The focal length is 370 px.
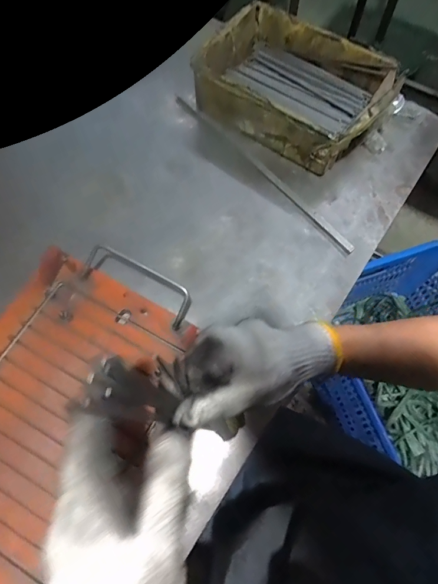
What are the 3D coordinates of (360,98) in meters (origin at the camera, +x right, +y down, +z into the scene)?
(0.206, -0.283, 0.543)

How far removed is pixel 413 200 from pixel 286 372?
62.09 inches

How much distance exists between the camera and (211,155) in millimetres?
532

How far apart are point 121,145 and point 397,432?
95.7cm

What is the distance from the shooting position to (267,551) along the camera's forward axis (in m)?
0.395

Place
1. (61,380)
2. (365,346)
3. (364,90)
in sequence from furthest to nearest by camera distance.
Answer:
(364,90)
(61,380)
(365,346)

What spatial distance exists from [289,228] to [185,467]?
352mm

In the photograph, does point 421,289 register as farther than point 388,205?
Yes

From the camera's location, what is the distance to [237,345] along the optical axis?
0.881 feet

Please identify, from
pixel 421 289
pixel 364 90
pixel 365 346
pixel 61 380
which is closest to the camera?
pixel 365 346

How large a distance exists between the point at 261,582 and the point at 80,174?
1.765 feet

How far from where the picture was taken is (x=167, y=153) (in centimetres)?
53.2

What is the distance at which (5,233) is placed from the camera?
488mm

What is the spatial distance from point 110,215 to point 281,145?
9.98 inches

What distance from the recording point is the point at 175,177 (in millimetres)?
514

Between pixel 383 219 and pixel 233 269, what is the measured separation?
0.712 feet

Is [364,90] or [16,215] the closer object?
[16,215]

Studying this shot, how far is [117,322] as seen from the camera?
426 mm

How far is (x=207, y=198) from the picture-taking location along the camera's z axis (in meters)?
0.506

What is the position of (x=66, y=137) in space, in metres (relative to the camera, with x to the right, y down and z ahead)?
(-0.226, -0.230, 0.557)

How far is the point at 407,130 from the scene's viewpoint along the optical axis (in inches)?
21.81

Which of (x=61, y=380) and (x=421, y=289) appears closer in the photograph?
(x=61, y=380)

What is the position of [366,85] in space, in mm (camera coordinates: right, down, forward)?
(217, -304, 547)
